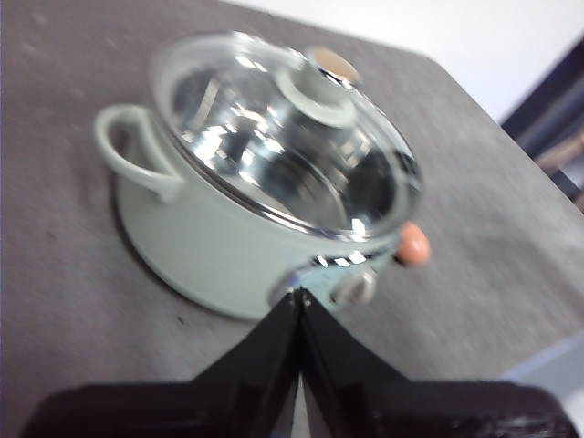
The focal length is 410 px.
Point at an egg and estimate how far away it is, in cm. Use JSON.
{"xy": [414, 244], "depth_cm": 50.0}
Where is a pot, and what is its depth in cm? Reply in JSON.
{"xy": [210, 238], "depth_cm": 27.5}
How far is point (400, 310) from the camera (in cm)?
45.6
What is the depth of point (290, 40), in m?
0.808
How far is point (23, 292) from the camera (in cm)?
29.3
